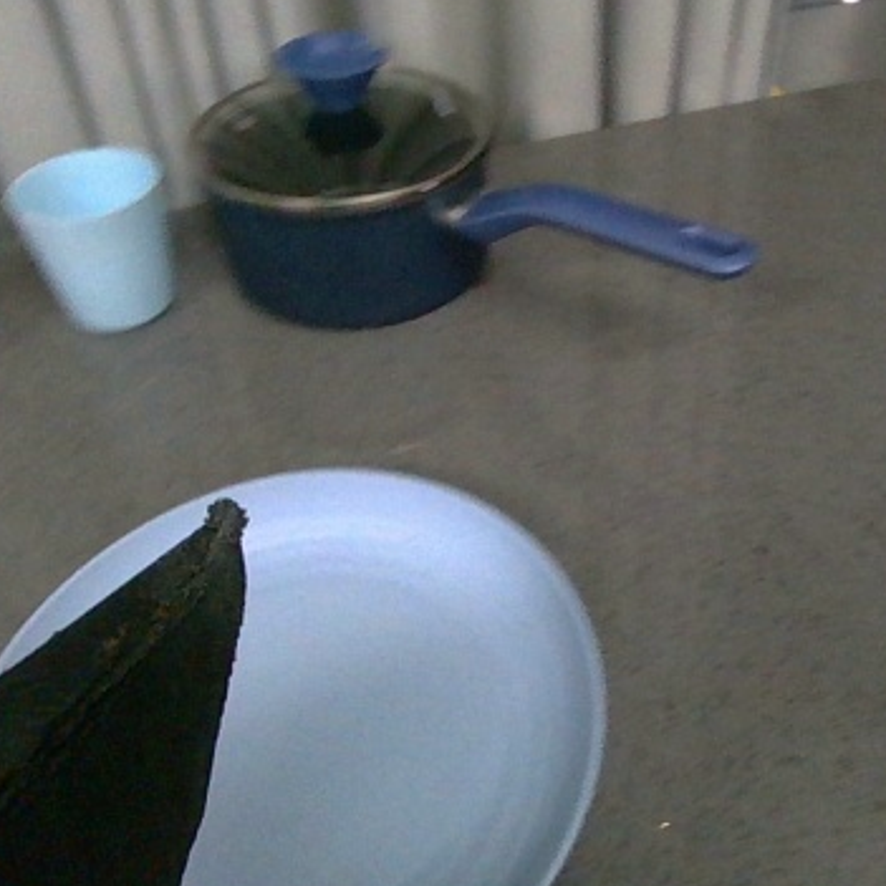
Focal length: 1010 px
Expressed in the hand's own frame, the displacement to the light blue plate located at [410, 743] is 7 centimetres left, 24 centimetres down and 16 centimetres forward.
